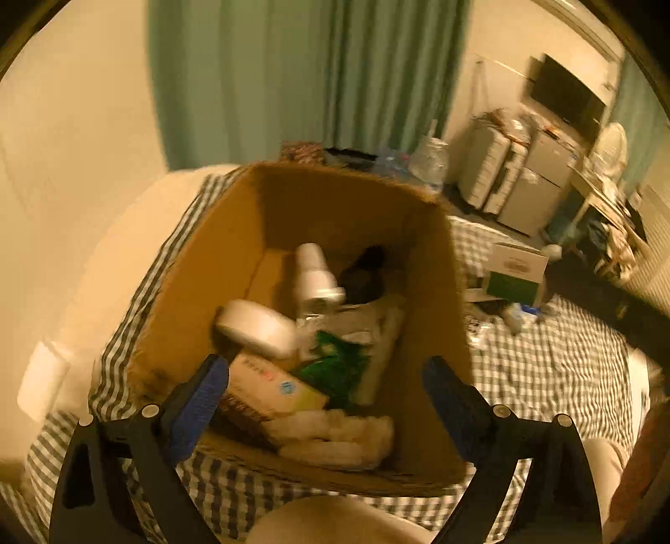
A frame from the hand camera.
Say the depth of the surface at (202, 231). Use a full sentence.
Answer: The camera depth at the surface at (202, 231) is 20 centimeters.
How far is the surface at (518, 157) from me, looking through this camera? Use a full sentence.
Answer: In this image, the depth of the surface at (518, 157) is roughly 110 centimeters.
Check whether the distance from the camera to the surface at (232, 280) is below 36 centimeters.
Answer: yes
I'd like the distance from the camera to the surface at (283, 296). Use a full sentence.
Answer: The surface at (283, 296) has a depth from the camera of 32 centimeters.
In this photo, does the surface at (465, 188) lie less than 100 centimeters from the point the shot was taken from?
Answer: no
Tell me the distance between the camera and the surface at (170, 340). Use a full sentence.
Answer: The distance between the lens and the surface at (170, 340) is 17 centimeters.
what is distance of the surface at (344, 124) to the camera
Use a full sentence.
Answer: From the lens, the surface at (344, 124) is about 168 centimeters away.
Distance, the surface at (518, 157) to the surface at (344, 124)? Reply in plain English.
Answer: Straight-line distance, the surface at (518, 157) to the surface at (344, 124): 128 centimeters.
